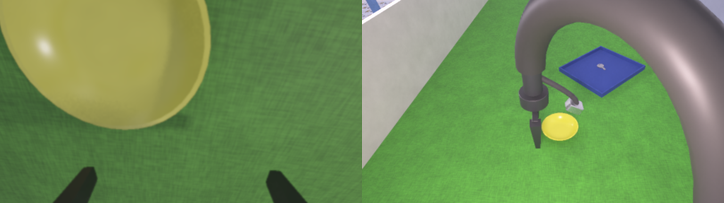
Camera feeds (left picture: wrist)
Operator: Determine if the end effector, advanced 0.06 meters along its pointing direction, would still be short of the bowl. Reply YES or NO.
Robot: NO
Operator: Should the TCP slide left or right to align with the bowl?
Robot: left
